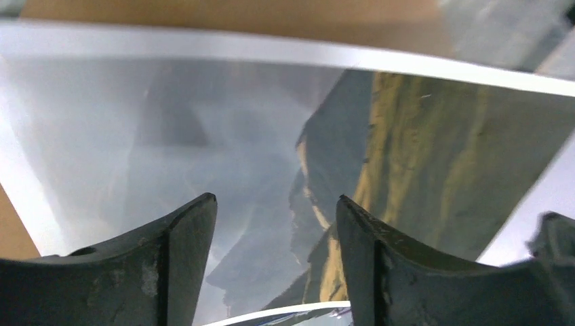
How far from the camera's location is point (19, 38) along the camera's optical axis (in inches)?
4.16

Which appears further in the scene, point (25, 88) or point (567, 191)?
point (567, 191)

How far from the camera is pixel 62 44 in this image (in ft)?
0.369

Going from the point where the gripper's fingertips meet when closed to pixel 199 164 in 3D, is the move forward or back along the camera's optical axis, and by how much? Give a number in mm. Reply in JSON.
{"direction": "forward", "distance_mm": 38}

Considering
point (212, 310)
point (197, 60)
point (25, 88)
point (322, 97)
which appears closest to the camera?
point (25, 88)

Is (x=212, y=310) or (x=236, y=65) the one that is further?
(x=212, y=310)

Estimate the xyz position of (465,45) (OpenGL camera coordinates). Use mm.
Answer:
(161, 108, -261)

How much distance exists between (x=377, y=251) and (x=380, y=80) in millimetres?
177

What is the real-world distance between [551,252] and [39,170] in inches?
17.70

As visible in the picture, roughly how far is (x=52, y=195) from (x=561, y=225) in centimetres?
43.3

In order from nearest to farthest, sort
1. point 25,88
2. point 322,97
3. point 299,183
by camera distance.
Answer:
point 25,88
point 322,97
point 299,183

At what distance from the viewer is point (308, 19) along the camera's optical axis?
16.1 centimetres

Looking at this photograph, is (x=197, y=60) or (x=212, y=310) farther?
(x=212, y=310)

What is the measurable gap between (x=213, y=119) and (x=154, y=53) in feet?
0.161

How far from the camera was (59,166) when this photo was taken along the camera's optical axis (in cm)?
14.1

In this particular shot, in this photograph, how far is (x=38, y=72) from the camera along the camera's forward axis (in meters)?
0.114

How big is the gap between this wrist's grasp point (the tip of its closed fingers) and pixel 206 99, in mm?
66

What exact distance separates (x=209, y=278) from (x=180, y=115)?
0.187 m

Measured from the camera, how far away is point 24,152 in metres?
0.129

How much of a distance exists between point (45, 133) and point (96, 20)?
0.056 m

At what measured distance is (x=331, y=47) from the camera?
0.599 feet

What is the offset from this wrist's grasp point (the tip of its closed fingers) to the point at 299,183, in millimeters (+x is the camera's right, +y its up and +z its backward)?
(17, 1, -110)

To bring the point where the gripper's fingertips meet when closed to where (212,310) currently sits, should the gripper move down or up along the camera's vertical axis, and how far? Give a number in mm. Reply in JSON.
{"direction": "down", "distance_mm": 151}

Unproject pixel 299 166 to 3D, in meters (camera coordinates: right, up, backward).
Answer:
(0.010, -0.002, -0.244)

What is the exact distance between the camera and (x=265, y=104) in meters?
0.184

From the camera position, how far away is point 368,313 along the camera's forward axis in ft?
0.274

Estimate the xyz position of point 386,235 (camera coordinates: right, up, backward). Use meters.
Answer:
(0.031, -0.022, -0.092)
